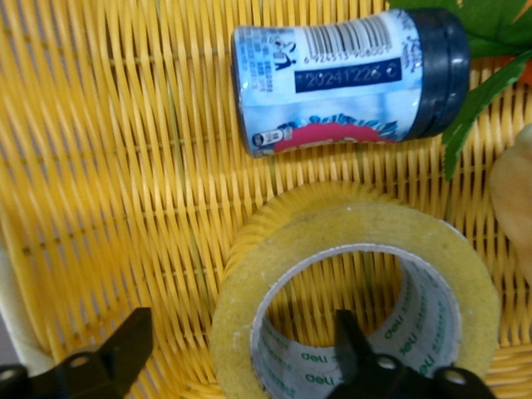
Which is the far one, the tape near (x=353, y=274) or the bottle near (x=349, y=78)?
the tape

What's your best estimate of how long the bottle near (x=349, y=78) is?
7.6 cm

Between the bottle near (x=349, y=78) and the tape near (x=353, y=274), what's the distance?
10.8 cm

